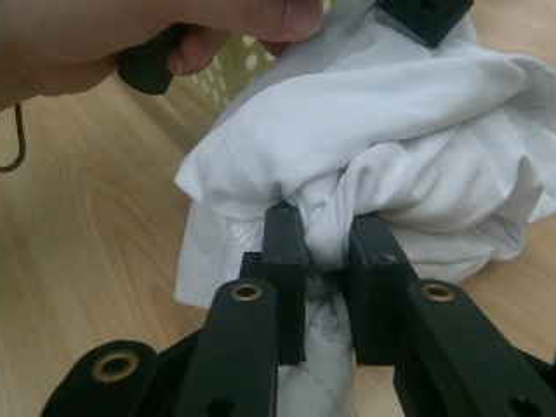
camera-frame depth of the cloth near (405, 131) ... 99 mm
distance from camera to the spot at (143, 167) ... 257 mm
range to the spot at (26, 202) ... 247 mm
